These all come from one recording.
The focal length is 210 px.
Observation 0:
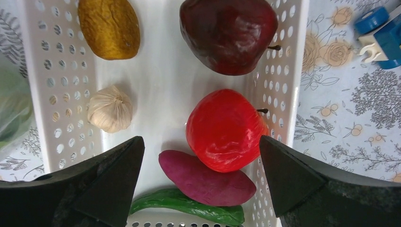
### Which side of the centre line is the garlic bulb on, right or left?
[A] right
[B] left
B

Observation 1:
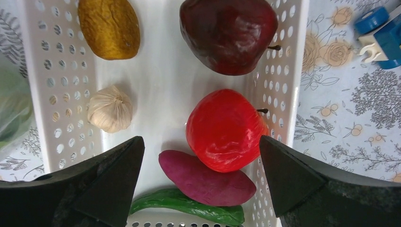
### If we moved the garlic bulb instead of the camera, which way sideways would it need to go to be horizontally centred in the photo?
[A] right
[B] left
A

